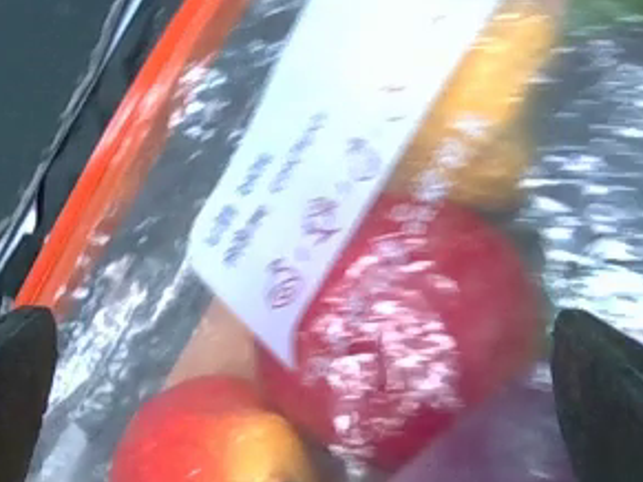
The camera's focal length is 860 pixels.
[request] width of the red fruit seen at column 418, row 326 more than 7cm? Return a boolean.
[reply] False
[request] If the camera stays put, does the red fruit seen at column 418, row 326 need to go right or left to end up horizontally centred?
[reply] Left.
